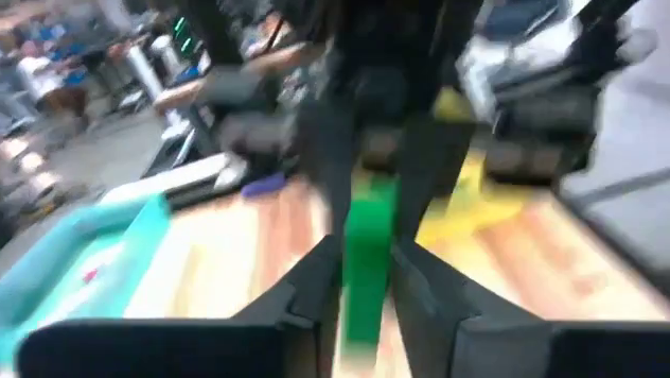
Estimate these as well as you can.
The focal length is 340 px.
Q: please estimate depth for point (120, 176)
1) 327.5 cm 2) 591.5 cm
A: 1)
Q: Which is farther out, point (107, 125) or point (593, 253)?
1) point (107, 125) 2) point (593, 253)
A: 1)
Q: Please report the distance between the lens and point (322, 141).
1) 15.8 cm 2) 30.0 cm
A: 1)
Q: Point (120, 176) is how far from point (322, 141)?
1) 373.3 cm 2) 187.0 cm
A: 1)
Q: Give the depth of point (408, 123) relative to the camera.
1) 16.1 cm 2) 10.3 cm
A: 1)
Q: Compute the depth of point (21, 261) in camera coordinates.
1) 148.7 cm 2) 51.0 cm 3) 87.1 cm
A: 2)
